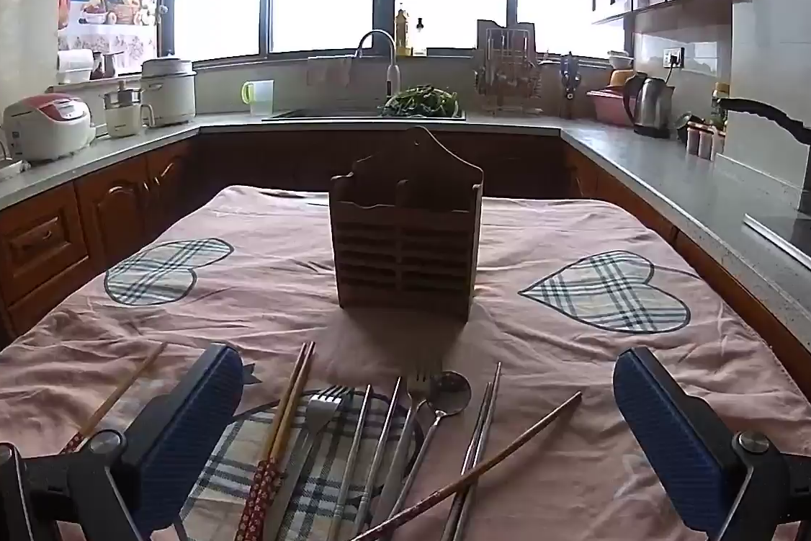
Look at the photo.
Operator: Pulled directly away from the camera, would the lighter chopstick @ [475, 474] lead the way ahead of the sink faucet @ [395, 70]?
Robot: No
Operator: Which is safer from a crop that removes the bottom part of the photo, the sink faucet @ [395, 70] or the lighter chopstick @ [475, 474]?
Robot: The sink faucet
